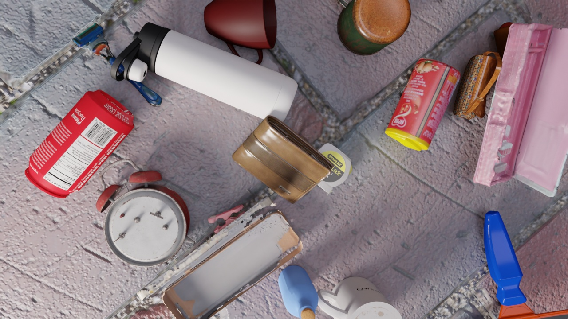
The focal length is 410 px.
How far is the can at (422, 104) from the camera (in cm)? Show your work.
Edges: (443, 62), (404, 146)
Real size across the view ≈ 13.7 cm
Size in the image = √((443 − 404)² + (146 − 62)²) = 93 px
Distance = focal length × real size / size in the image = 410 × 13.7 / 93 = 60.4 cm
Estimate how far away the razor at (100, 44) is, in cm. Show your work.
Edges: (84, 30), (159, 105)
Real size across the view ≈ 15.0 cm
Size in the image = √((159 − 84)² + (105 − 30)²) = 106 px
Distance = focal length × real size / size in the image = 410 × 15.0 / 106 = 58.0 cm
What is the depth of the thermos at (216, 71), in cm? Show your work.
Edges: (124, 49), (295, 94)
Real size across the view ≈ 24.1 cm
Size in the image = √((295 − 124)² + (94 − 49)²) = 177 px
Distance = focal length × real size / size in the image = 410 × 24.1 / 177 = 55.8 cm
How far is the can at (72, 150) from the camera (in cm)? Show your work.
Edges: (117, 101), (41, 190)
Real size across the view ≈ 15.8 cm
Size in the image = √((117 − 41)² + (190 − 101)²) = 117 px
Distance = focal length × real size / size in the image = 410 × 15.8 / 117 = 55.4 cm
